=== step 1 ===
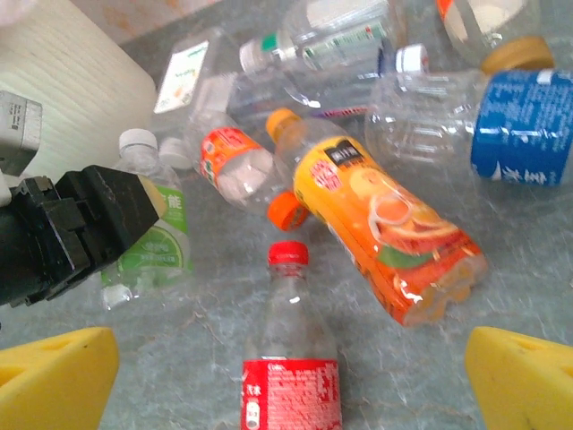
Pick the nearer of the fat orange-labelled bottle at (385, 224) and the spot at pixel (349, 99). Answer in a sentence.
The fat orange-labelled bottle at (385, 224) sits closer.

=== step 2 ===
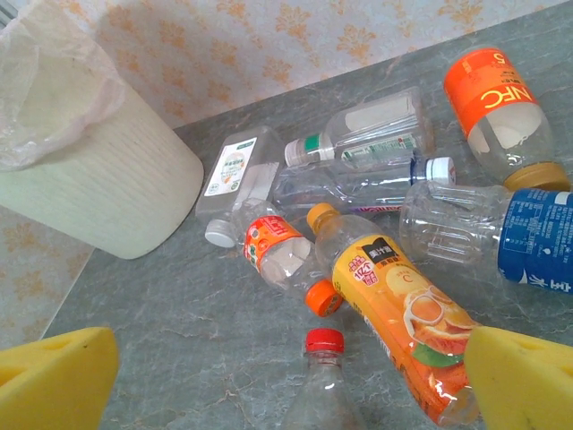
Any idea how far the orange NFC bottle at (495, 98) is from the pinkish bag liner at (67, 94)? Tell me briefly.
Around 0.430 m.

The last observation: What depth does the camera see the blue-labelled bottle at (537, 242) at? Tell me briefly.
0.209 m, roughly.

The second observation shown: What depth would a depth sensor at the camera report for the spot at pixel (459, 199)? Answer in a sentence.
The depth is 0.251 m.

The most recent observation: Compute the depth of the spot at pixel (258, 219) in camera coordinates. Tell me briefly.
Estimated at 0.363 m.

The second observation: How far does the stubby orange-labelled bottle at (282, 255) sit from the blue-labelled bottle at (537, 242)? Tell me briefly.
roughly 0.197 m

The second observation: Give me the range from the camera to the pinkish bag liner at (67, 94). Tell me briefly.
Approximately 0.386 m.

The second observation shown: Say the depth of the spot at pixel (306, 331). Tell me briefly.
Looks like 0.329 m.

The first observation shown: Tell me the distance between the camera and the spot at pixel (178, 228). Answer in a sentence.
Its depth is about 0.282 m.

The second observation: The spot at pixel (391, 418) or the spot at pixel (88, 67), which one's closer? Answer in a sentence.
The nearer one is the spot at pixel (391, 418).

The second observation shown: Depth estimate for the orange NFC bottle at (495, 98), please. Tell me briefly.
Roughly 0.283 m.

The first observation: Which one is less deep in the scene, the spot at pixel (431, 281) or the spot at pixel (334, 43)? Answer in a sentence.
Pretty sure it's the spot at pixel (431, 281).

